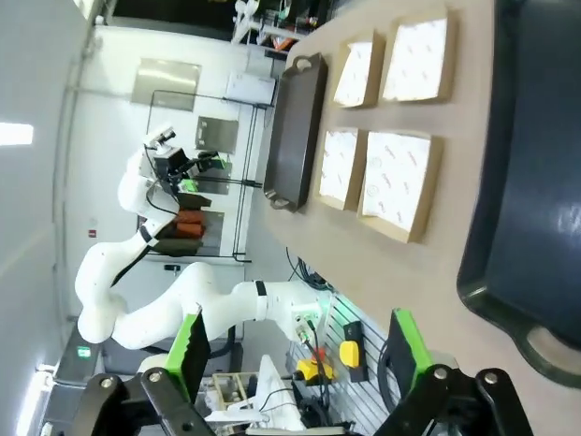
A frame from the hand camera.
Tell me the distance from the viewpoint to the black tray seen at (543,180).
26.2 centimeters.

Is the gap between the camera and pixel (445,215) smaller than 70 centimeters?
Yes.

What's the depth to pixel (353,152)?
58.8 centimeters.

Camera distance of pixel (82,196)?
349.2 centimeters.

